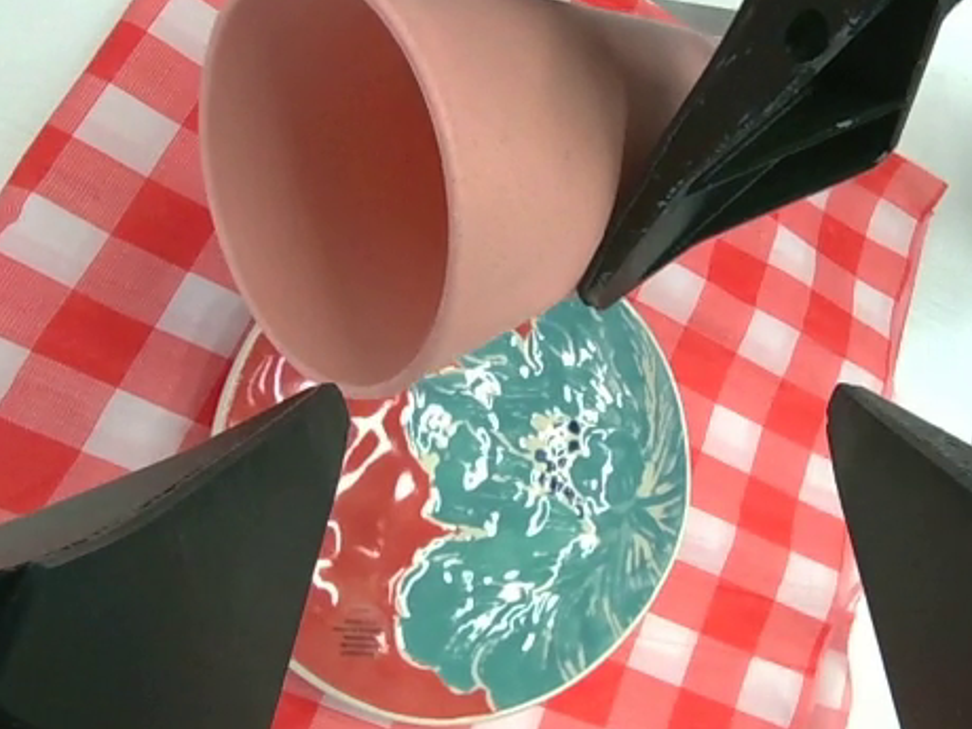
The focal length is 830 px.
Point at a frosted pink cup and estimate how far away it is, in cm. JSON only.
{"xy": [356, 140], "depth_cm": 20.0}
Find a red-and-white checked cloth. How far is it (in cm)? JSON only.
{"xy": [87, 320], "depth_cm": 32.9}
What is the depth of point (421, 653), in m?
0.346
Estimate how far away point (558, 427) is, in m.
0.398
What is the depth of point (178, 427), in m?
0.335
